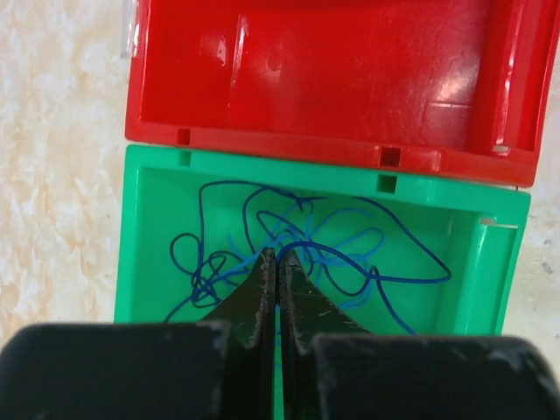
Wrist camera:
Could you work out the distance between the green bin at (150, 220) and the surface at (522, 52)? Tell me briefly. Best guess: 181 millimetres.
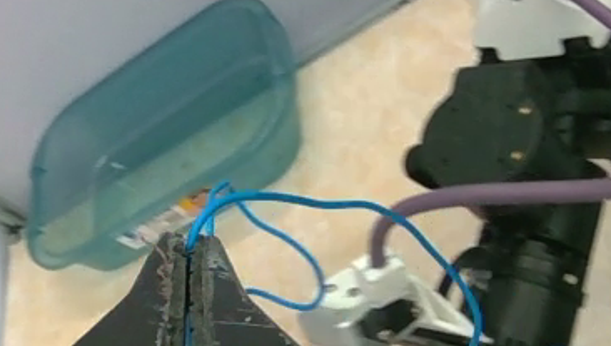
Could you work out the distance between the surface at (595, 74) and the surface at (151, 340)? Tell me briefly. Best guess: 353 millimetres.
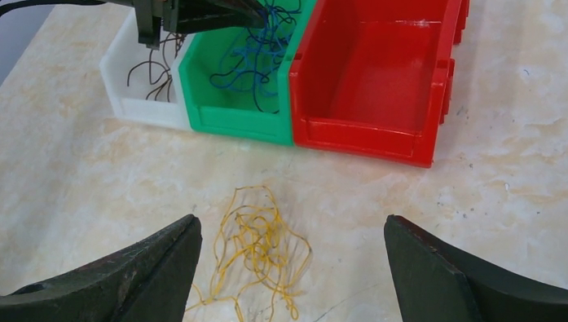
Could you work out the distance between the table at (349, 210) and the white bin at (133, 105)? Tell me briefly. Best guess: 274 millimetres.
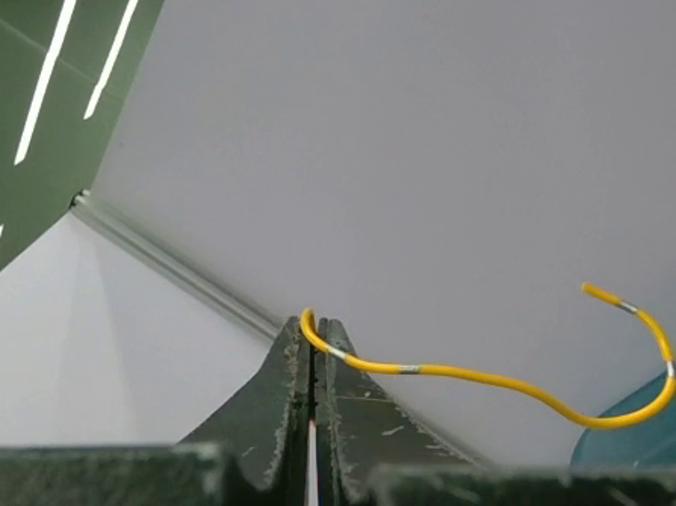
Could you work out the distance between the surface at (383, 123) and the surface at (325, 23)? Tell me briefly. Best guess: 142 millimetres.
